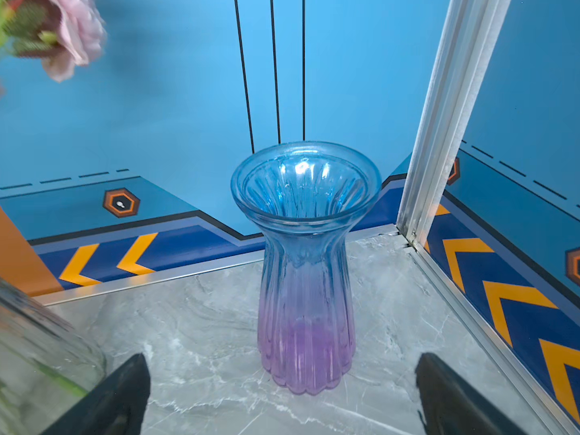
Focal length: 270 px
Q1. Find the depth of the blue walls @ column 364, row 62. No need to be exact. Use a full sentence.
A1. The blue walls @ column 364, row 62 has a depth from the camera of 35 cm.

